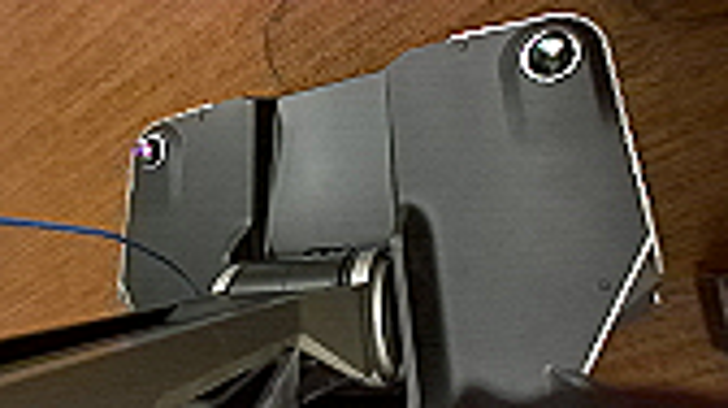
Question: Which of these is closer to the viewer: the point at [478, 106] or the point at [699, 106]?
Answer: The point at [478, 106].

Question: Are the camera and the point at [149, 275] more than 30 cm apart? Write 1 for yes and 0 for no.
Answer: 1

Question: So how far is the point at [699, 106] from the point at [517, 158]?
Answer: 35.7 cm.

